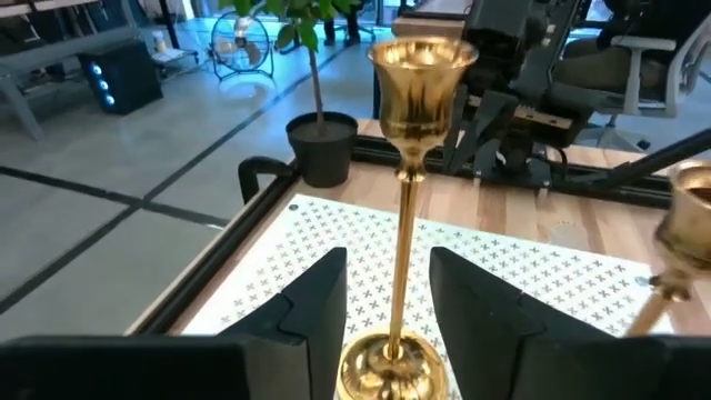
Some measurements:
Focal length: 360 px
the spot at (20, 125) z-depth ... 3.01 metres
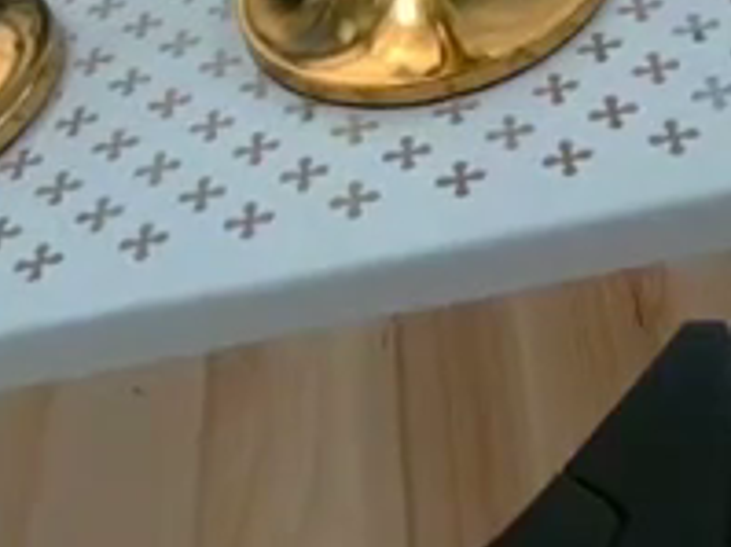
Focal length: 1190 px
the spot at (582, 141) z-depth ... 0.19 metres
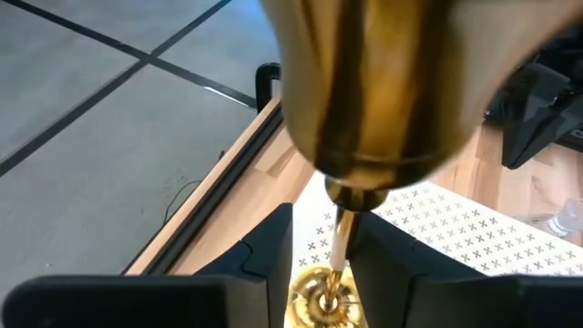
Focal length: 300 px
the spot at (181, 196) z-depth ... 1.41 metres
